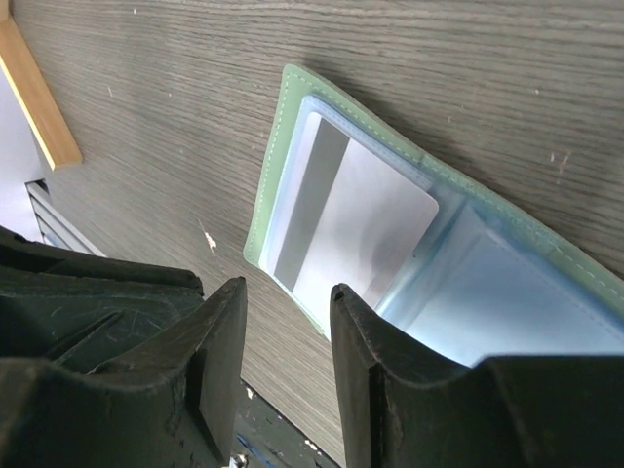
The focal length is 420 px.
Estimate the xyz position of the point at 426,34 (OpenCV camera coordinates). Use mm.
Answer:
(32, -55, 118)

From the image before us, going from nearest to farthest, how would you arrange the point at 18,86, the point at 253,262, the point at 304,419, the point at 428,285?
the point at 428,285 < the point at 253,262 < the point at 304,419 < the point at 18,86

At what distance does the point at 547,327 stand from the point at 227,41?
0.509 feet

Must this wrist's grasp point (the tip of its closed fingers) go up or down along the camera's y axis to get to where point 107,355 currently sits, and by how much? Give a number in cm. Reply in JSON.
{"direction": "down", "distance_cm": 3.1}

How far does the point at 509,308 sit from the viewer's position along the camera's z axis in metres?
0.117

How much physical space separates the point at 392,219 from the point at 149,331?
0.114 meters

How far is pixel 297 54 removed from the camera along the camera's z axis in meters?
0.151

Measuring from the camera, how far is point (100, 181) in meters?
0.336

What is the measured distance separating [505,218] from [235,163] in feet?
0.415

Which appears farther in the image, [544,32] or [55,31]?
[55,31]

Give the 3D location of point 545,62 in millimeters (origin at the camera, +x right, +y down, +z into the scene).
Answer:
(55, -40, 101)

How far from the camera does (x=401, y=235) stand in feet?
0.447

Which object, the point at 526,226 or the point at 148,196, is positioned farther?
the point at 148,196

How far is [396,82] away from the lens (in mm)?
129

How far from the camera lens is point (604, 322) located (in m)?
0.103

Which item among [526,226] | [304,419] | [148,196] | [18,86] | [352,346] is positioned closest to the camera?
[352,346]

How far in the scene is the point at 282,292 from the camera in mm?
211

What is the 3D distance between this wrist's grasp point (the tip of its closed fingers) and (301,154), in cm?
4.9

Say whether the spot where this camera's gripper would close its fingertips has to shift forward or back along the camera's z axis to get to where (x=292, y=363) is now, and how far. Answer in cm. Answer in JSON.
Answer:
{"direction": "forward", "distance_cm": 8.0}

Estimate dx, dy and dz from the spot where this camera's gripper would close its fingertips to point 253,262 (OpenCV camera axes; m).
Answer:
(-0.020, -0.006, 0.059)

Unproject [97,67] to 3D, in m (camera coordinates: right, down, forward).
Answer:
(-0.139, -0.107, 0.266)

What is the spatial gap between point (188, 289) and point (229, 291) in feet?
0.224

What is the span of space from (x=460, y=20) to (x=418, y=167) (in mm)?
39

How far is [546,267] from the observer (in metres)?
0.109

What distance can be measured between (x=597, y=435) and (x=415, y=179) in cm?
9.8

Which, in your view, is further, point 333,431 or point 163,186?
point 163,186

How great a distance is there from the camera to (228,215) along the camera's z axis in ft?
0.725
